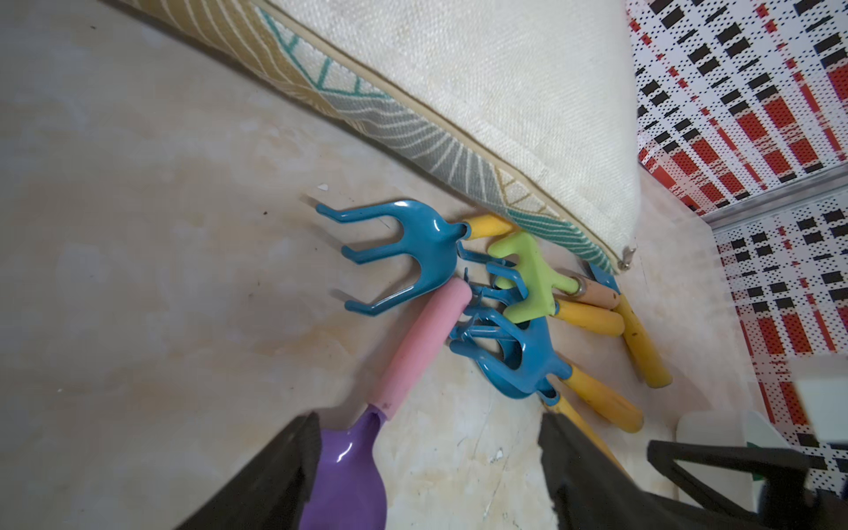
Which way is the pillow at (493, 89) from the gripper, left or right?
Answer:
right
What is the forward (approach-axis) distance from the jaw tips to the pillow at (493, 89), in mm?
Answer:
~95 millimeters
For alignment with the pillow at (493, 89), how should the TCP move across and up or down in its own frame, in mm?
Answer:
right by 30 millimeters, up by 93 millimeters
